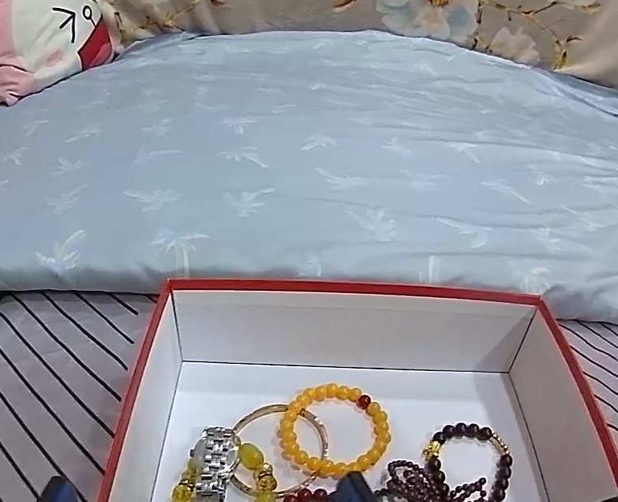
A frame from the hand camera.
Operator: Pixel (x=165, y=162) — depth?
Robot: The camera is 46 centimeters from pixel (x=165, y=162).
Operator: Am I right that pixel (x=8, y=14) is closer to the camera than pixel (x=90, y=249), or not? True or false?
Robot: false
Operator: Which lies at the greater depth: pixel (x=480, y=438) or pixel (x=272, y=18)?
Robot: That's pixel (x=272, y=18).
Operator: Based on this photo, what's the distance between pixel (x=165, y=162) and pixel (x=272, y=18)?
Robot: It comes to 67 centimeters.
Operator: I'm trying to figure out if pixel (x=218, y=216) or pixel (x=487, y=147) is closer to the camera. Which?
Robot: Pixel (x=218, y=216) sits closer.
